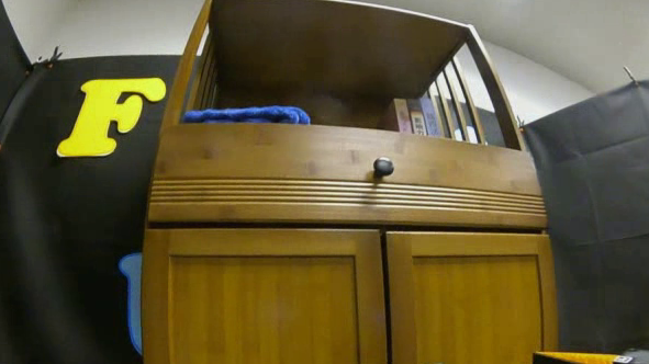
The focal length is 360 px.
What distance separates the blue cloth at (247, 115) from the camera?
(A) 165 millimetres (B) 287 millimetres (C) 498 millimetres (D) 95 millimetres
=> C
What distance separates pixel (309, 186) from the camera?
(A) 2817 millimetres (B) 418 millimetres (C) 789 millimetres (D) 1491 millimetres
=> B
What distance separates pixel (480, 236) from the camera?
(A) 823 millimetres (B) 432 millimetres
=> B
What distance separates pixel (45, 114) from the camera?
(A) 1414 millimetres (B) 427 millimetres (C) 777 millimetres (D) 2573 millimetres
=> C
